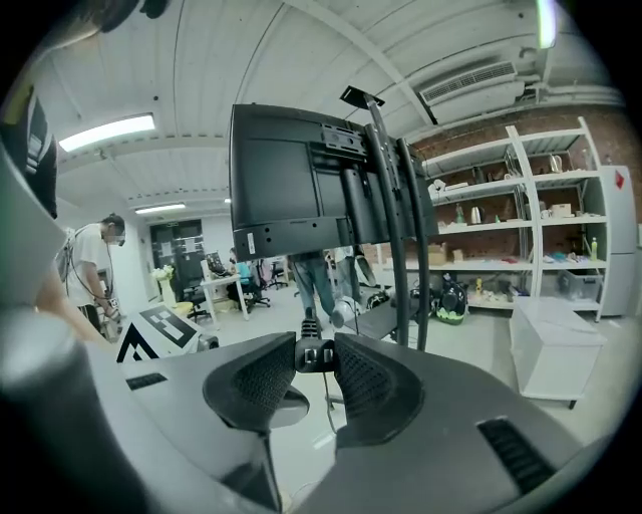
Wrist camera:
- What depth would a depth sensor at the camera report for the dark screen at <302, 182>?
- 0.52 m from the camera.
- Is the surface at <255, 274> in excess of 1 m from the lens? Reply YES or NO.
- YES.
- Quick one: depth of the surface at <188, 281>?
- The depth is 4.11 m.
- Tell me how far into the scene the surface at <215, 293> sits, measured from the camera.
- It's about 2.88 m away.
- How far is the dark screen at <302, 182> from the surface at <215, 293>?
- About 3.32 m.
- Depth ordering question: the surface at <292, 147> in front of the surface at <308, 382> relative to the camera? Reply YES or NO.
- YES.
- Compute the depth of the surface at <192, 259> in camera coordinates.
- Maybe 4.19 m.
